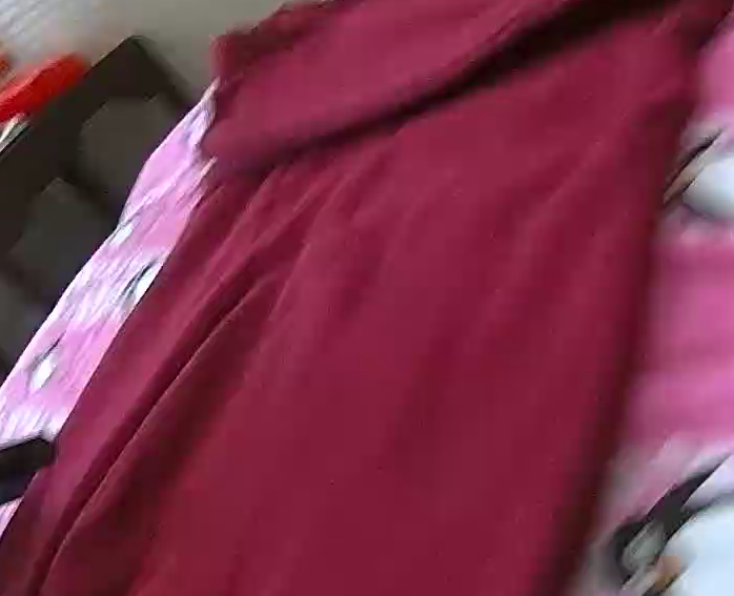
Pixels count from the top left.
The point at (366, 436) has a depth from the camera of 18.6 centimeters.
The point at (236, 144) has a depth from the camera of 43.2 centimeters.
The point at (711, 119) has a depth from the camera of 18.9 centimeters.
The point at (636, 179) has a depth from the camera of 18.6 centimeters.
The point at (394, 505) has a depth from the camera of 16.2 centimeters.
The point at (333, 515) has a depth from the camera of 17.3 centimeters.
